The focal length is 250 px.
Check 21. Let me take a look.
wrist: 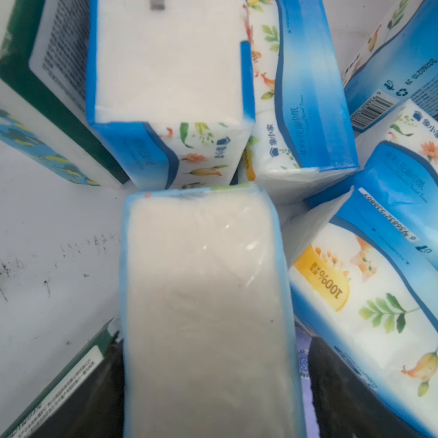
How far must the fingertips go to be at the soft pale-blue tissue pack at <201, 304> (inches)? 1.3
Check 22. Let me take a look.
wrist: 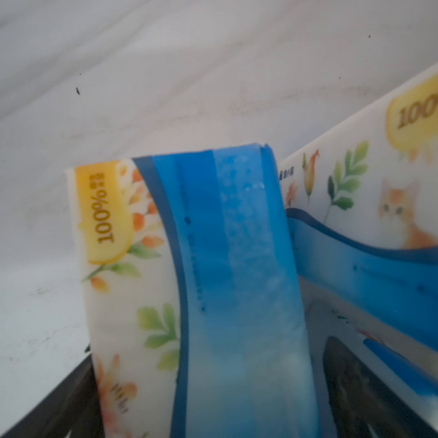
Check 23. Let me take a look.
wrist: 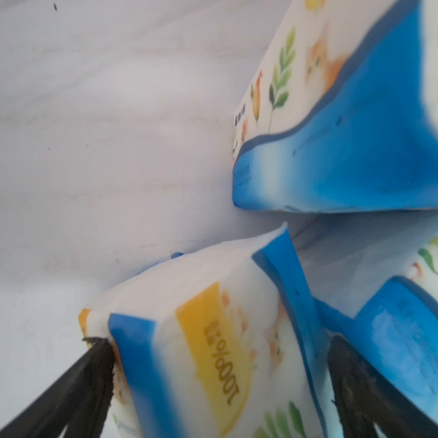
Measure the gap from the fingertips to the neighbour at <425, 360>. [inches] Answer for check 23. 2.7
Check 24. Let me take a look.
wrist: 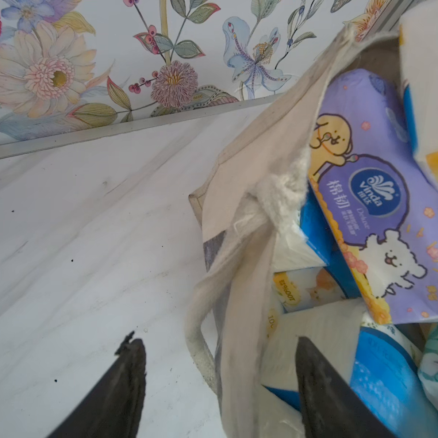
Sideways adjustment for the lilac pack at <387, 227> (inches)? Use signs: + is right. 3.5
